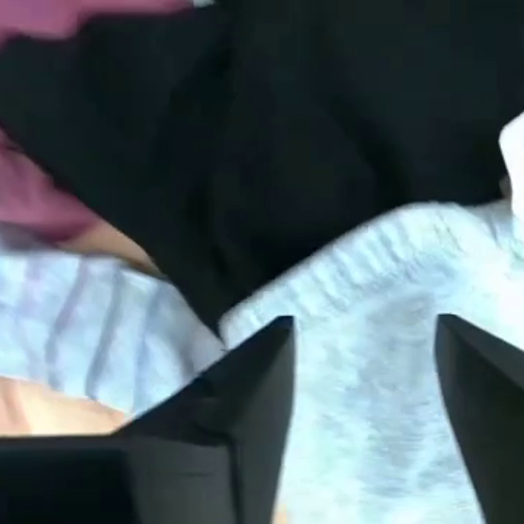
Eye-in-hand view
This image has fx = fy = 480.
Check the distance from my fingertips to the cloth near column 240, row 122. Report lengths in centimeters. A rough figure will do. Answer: 10 cm
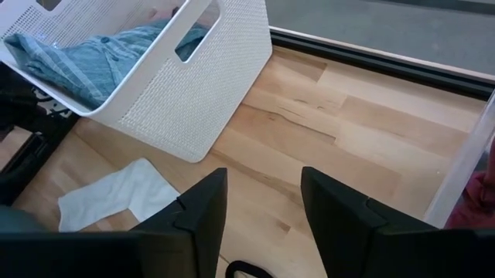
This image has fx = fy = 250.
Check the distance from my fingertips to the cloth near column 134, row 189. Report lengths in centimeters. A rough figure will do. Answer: 41 cm
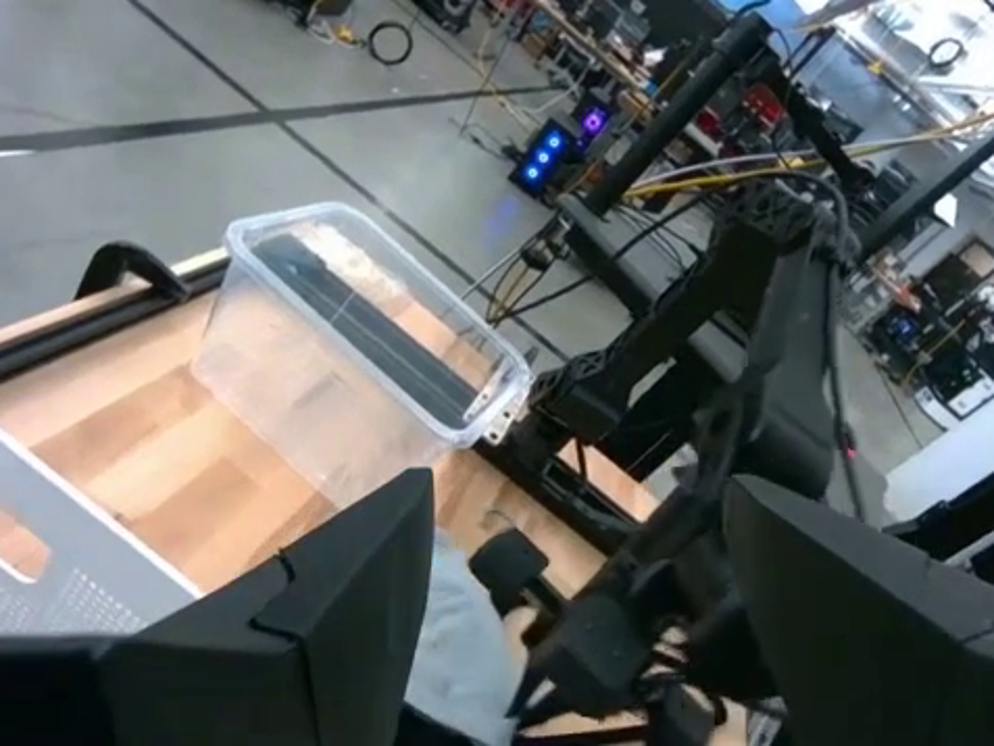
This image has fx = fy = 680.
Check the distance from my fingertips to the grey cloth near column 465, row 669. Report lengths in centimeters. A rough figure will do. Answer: 44 cm
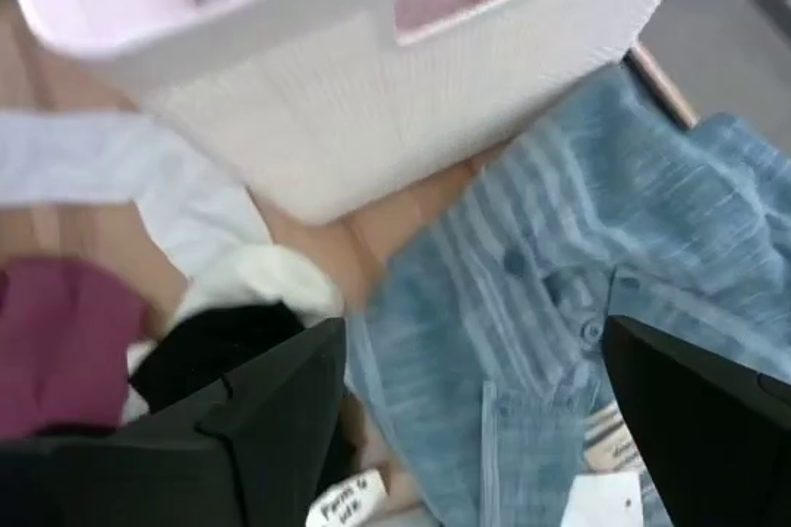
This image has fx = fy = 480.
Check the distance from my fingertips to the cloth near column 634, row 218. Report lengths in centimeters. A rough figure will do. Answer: 21 cm
